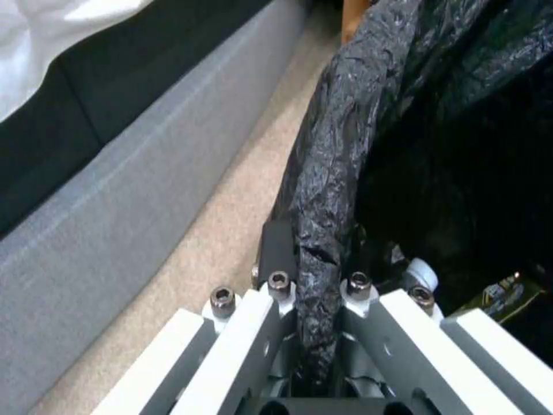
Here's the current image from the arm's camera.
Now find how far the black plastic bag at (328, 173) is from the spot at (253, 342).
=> 56 mm
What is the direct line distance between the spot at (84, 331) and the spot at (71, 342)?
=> 18 mm
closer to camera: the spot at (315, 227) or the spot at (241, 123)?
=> the spot at (315, 227)
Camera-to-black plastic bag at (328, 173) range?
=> 107 mm
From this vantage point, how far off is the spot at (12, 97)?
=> 259 mm
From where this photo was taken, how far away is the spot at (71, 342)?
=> 408 mm
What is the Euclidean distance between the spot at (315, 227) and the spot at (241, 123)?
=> 563 mm
